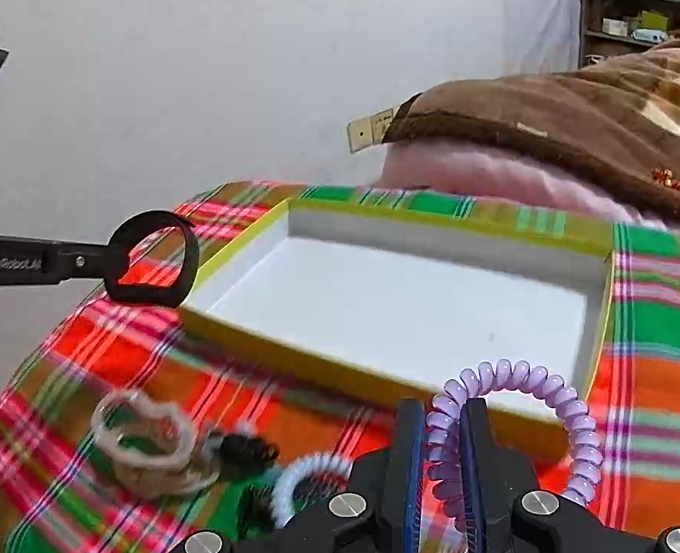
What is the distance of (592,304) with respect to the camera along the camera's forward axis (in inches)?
10.75

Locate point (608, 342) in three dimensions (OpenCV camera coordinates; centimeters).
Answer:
(16.4, 4.1, 25.2)

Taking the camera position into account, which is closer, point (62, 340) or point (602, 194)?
point (62, 340)

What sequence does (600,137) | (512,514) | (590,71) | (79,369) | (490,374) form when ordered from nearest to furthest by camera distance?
(512,514)
(490,374)
(79,369)
(600,137)
(590,71)

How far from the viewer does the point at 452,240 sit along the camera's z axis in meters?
0.344

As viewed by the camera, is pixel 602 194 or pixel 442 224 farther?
pixel 602 194

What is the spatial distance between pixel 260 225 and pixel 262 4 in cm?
85.9

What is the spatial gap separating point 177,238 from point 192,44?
0.688 meters

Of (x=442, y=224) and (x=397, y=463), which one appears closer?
(x=397, y=463)

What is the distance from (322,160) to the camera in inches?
50.72

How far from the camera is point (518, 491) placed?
7.4 cm

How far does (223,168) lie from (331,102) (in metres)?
0.356

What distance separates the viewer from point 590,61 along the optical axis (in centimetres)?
193.5

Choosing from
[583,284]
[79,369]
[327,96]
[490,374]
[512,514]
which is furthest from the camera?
[327,96]

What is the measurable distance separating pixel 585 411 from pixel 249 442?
170 millimetres

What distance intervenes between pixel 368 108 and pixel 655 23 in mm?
1597

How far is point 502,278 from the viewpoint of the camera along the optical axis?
318 millimetres

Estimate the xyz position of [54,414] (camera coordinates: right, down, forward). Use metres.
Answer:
(-0.221, 0.097, 0.294)

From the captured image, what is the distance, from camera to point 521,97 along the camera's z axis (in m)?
0.571

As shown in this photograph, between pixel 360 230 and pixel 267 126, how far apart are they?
33.52 inches

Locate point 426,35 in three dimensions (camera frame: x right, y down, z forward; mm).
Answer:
(242, -771, 1331)

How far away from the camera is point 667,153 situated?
505 millimetres

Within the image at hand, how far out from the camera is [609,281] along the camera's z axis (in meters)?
0.257
